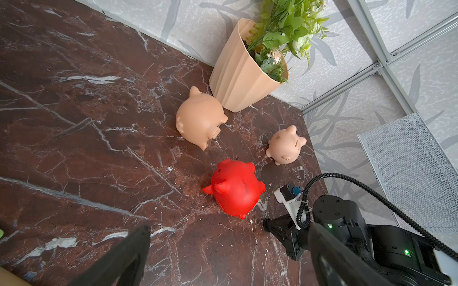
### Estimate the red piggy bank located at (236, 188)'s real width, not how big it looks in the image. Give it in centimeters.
10.9 cm

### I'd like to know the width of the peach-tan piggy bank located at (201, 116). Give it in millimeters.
99 mm

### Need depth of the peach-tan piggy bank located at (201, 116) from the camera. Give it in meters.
0.338 m

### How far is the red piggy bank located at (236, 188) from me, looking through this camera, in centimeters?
32.1 cm

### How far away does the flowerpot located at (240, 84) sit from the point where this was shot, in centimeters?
43.0 cm

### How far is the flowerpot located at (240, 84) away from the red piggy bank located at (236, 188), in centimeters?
25.5 cm

